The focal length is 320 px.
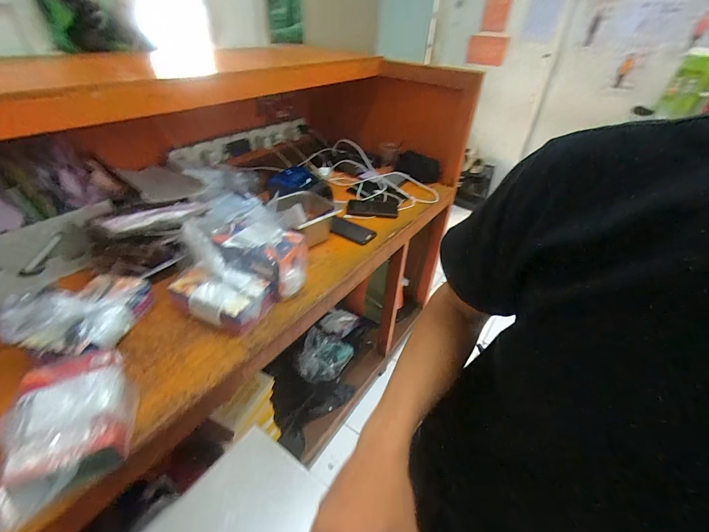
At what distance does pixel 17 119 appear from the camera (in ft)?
1.873

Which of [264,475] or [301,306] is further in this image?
[301,306]

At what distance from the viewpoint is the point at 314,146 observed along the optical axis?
58.17 inches

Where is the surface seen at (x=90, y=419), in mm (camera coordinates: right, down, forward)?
(-364, 211, 443)

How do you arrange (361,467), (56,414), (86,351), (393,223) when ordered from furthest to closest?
(393,223) > (86,351) > (56,414) > (361,467)

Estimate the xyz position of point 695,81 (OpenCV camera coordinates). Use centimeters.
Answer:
(196.4, -106.3, 185.2)

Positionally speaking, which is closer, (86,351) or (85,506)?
(85,506)

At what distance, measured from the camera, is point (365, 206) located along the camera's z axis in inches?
43.31

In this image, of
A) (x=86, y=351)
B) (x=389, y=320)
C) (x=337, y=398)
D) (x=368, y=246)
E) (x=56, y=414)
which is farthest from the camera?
(x=389, y=320)

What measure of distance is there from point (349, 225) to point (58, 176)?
741 mm

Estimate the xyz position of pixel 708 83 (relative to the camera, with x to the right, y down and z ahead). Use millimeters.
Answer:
(1973, -1017, 1795)

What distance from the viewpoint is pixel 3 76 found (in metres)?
0.838

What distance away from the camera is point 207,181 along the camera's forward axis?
1.112m

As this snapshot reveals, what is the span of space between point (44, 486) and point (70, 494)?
0.170 ft

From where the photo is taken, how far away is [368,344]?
1566 mm

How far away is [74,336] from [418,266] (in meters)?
1.339

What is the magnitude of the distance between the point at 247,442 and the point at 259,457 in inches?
1.07

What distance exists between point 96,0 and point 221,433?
1269mm

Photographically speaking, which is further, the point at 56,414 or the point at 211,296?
the point at 211,296

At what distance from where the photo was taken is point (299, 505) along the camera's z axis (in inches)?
16.55

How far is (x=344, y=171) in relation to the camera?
4.234 feet

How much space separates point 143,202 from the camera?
850 millimetres

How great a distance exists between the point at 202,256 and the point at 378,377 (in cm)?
107.0
